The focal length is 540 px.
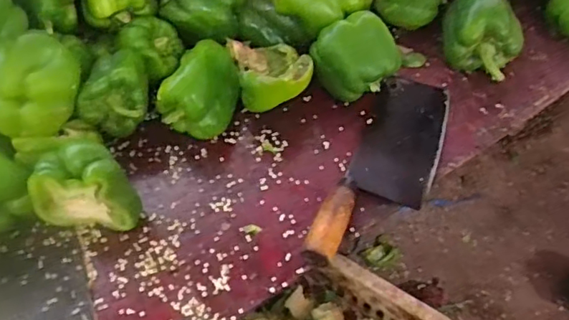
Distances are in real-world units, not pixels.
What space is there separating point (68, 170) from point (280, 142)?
0.235 m

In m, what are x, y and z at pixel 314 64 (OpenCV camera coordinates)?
(0.036, -0.113, 0.647)

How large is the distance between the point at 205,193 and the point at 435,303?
0.420 metres

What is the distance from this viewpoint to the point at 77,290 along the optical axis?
0.536m

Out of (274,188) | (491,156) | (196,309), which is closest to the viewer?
(196,309)

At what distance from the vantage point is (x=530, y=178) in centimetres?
101.4

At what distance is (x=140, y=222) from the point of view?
58.1cm

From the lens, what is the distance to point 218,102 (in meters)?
0.622

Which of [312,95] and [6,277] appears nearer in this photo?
[6,277]

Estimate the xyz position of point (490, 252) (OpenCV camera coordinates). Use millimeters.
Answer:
(337, 150, 886)

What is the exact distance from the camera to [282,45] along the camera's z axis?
68.1cm

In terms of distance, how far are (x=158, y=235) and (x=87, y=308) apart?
9.8cm

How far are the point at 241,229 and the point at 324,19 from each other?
0.261m

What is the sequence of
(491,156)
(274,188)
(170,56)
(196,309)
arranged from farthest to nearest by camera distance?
1. (491,156)
2. (170,56)
3. (274,188)
4. (196,309)

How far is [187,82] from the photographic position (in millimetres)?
588

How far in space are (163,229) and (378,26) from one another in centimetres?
32.4

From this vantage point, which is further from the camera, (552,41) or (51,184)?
(552,41)

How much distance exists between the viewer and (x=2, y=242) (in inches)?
22.45

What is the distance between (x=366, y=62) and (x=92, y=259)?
1.184 ft

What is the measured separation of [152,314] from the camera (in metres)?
0.522

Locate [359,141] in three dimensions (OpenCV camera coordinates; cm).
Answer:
(8.7, -2.1, 63.0)

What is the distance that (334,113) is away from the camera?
2.169 ft

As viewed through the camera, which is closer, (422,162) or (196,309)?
(196,309)
